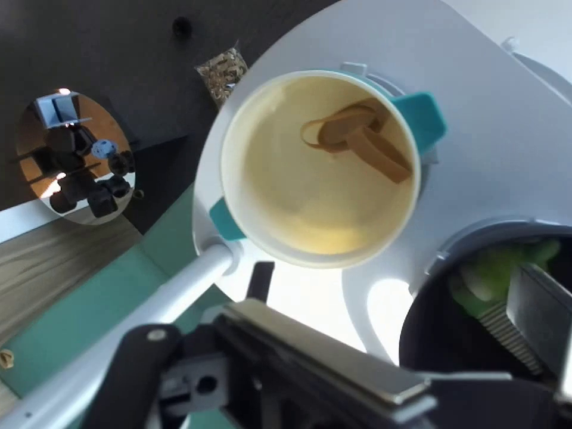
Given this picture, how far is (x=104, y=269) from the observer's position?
54.71 inches

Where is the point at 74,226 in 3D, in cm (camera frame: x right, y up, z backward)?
(-83.8, -4.6, -179.5)

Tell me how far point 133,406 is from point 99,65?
197.7cm

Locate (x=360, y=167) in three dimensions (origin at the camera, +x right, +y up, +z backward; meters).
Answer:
(0.051, 0.032, -0.294)

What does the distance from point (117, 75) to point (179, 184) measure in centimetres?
49.0

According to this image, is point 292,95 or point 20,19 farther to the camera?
point 20,19

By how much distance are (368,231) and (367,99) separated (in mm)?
85

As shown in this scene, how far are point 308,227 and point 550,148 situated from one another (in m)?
0.176

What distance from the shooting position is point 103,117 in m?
1.489

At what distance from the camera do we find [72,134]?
145.5 cm

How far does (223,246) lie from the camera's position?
398mm

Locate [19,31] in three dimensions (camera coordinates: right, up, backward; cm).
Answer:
(-109.4, 75.4, -187.6)

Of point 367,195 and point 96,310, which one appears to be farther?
point 96,310

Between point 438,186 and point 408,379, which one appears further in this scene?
point 438,186

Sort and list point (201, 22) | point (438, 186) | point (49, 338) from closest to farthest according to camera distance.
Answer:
point (438, 186)
point (49, 338)
point (201, 22)

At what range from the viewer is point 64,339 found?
4.116ft

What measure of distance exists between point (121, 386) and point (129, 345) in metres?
0.014

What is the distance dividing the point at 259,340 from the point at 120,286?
139.3 centimetres

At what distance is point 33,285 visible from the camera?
4.964 feet

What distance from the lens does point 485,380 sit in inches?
3.54

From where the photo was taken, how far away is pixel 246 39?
1.572 metres

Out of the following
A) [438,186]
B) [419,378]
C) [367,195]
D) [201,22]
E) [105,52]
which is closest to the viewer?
[419,378]

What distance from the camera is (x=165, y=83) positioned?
1733 mm
